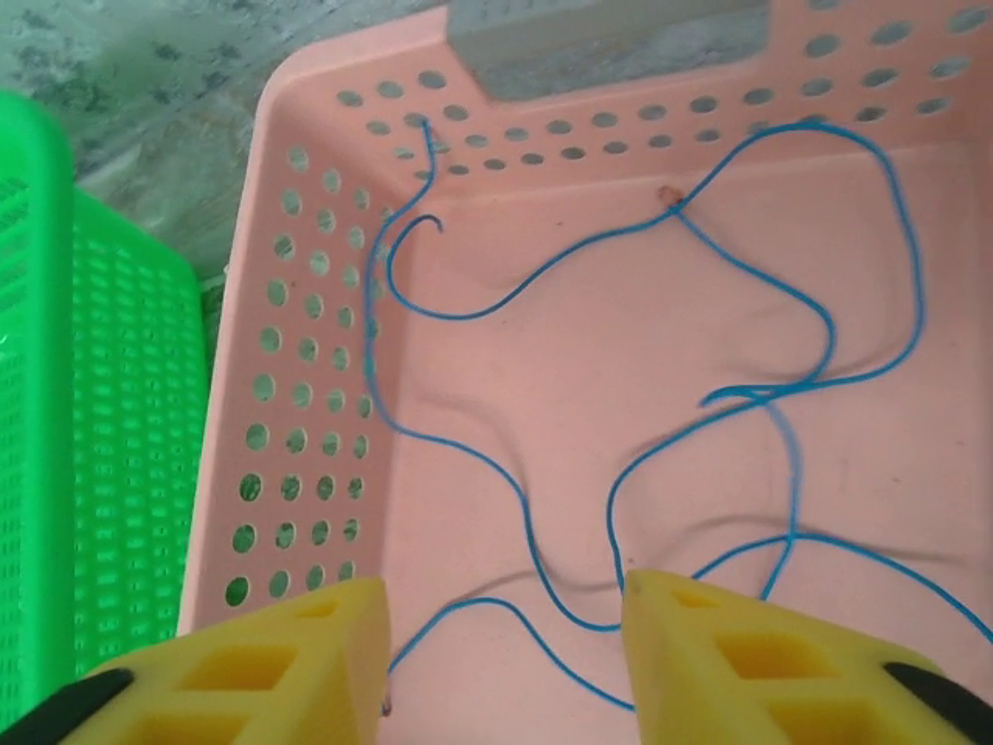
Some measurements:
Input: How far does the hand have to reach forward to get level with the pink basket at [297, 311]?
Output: 11.5 cm
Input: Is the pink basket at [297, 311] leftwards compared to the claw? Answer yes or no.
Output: yes
